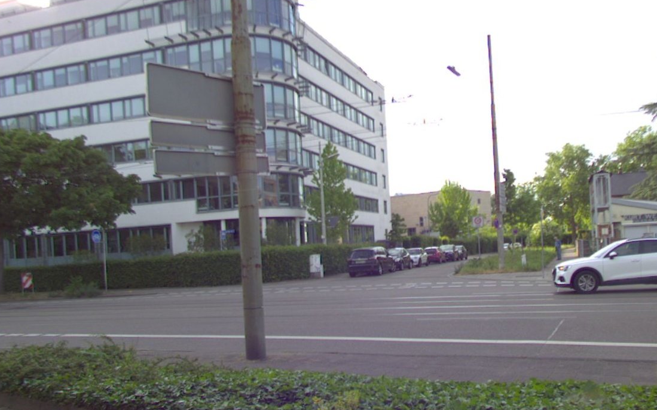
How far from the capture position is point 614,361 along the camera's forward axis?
7.63 m

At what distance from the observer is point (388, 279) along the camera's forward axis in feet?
105

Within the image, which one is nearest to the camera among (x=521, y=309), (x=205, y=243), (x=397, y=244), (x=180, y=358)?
(x=180, y=358)

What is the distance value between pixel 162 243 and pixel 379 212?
112ft

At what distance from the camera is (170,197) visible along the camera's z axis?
4390 centimetres

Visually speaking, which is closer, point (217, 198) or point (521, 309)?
point (521, 309)

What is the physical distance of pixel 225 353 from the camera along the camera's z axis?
10.6 meters

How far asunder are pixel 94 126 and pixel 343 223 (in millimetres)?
20356

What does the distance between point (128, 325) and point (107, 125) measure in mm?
32886

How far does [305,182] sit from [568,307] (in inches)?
1525

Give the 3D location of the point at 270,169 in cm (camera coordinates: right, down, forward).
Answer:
(-96, -57, 1020)

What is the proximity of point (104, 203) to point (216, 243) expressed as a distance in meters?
9.02

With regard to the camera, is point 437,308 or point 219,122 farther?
point 437,308

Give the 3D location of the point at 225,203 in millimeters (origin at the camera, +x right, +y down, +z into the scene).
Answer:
(-7517, -8, 44775)

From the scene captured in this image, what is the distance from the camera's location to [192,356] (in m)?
10.5

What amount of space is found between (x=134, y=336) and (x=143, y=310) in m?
7.96

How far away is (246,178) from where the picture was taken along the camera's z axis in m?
9.43

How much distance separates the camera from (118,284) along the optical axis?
35229 mm

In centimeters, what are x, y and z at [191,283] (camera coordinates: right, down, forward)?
(-747, 421, 3319)

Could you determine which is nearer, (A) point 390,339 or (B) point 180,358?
(B) point 180,358

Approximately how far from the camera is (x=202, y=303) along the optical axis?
2339cm

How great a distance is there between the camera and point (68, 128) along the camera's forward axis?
47.7 metres

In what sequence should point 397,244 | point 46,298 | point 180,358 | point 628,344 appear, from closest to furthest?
point 628,344, point 180,358, point 46,298, point 397,244
